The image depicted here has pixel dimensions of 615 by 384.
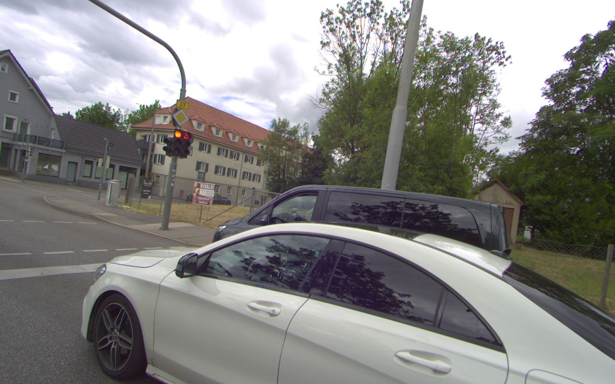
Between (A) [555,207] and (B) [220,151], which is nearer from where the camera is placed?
(A) [555,207]

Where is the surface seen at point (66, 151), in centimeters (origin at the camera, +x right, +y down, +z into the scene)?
(-2532, -404, 3639)

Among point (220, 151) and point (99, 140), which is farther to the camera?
point (220, 151)

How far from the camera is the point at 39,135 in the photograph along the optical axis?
3791 centimetres

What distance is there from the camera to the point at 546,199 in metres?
19.8

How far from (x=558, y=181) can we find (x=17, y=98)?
48.2 m

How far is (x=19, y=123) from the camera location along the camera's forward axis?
119 feet

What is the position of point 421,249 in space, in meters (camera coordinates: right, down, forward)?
(0.62, 0.30, 1.87)

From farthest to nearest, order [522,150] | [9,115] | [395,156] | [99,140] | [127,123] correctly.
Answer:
1. [127,123]
2. [99,140]
3. [9,115]
4. [522,150]
5. [395,156]

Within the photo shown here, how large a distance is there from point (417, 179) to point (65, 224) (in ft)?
35.5

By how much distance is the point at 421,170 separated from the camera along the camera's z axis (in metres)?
11.6

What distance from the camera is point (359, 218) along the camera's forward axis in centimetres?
219

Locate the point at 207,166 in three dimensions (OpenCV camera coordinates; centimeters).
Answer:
(-1554, -369, 5354)

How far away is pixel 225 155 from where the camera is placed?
56.7m

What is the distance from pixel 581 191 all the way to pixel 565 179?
1.42 m

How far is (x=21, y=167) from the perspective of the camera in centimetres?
3560

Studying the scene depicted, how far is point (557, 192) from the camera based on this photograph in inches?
791

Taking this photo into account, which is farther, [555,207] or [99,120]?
[99,120]

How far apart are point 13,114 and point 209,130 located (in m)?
24.0

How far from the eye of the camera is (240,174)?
198ft

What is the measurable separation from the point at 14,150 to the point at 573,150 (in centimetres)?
4905

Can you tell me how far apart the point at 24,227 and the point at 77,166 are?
113 feet

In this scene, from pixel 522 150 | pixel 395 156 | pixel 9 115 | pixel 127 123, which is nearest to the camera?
pixel 395 156
